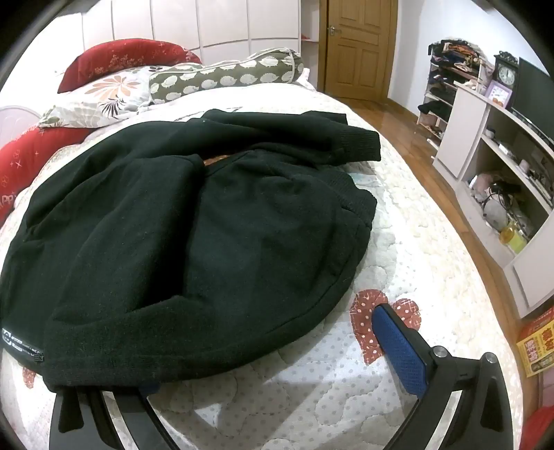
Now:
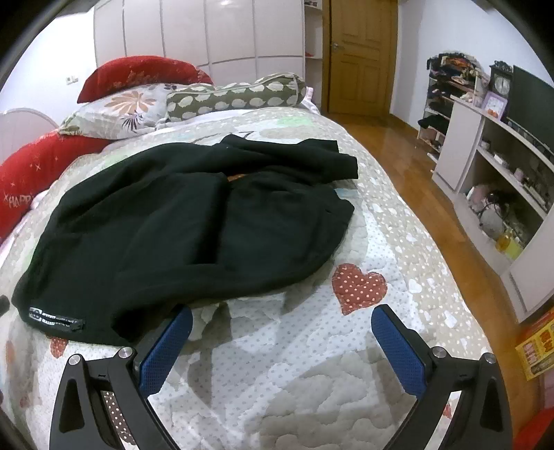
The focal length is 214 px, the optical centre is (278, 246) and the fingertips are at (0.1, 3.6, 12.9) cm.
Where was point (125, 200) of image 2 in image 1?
[83, 199]
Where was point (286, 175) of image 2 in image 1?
[281, 155]
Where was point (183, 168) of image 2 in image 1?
[147, 152]
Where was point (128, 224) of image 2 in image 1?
[85, 228]
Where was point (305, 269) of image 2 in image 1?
[314, 309]
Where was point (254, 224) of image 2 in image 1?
[235, 226]
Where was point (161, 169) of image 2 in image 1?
[125, 156]
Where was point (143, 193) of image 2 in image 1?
[101, 188]
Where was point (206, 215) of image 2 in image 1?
[164, 219]
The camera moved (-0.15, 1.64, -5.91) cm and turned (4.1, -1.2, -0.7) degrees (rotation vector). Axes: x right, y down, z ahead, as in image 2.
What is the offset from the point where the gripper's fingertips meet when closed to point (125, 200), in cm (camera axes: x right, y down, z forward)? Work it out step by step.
In image 1: (83, 199)
Lens distortion: too large to triangulate
Depth by eye: about 20.3 cm
Right of the camera: about -18.2 cm
Down from the camera: about -5.4 cm
From the fingertips = (right, down, depth) - fingertips = (-18.2, -5.4, 20.3) - (0.1, 3.6, 12.9) = (-18.3, -9.0, 7.4) cm
Between the fingers? no
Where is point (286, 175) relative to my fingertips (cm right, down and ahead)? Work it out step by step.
In image 1: (281, 155)
Lens distortion: small
With the camera's turn undone = (281, 155) rotated by (-4.1, 1.2, 0.7) degrees = (286, 173)
Disparity in y = 173 - 175 = -2 px, too small to triangulate
Depth by eye: about 21.9 cm
Right of the camera: about 0.8 cm
Down from the camera: about -7.5 cm
From the fingertips = (right, down, depth) - fingertips = (0.8, -7.5, 21.9) - (0.1, 3.6, 12.9) = (0.7, -11.1, 9.0) cm
Between the fingers? no
